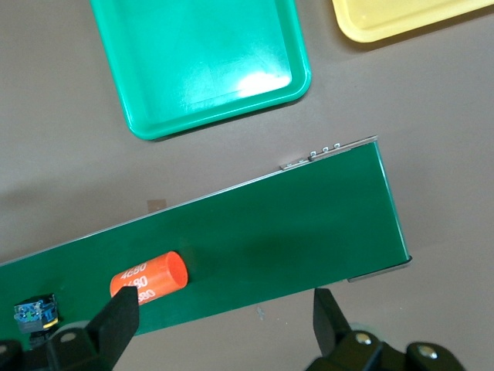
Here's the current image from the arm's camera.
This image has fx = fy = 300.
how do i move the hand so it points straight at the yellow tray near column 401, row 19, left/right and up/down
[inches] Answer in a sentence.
Translate 7.9in right and 9.5in up.
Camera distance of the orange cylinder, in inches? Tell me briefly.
About 13.9in from the camera.
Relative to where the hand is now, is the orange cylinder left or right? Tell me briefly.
Should be left.
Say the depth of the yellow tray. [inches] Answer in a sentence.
It's about 14.3in away.
